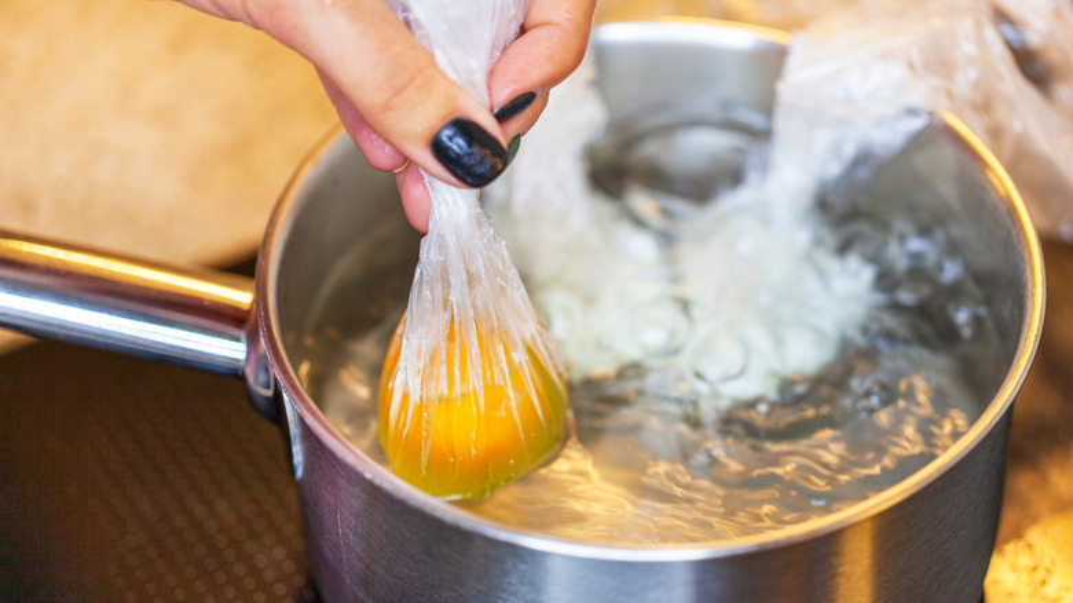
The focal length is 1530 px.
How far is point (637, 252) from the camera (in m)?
0.434
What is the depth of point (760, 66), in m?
0.438
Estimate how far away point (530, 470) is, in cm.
35.9
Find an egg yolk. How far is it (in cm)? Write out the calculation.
Location: (471, 417)
Edge pixels: (380, 438), (566, 397)
Apparent size = √((566 − 380)² + (438 − 397)²) = 190 px
Physical size ≈ 4.3 cm
Distance = focal length × physical size ÷ apparent size = 1530 × 4.3 ÷ 190 = 34.6 cm
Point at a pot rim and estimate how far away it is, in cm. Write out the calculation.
Location: (658, 552)
Edge pixels: (289, 393), (1032, 354)
Apparent size = √((1032 − 289)² + (393 − 354)²) = 744 px
Physical size ≈ 14.6 cm
Distance = focal length × physical size ÷ apparent size = 1530 × 14.6 ÷ 744 = 30.0 cm
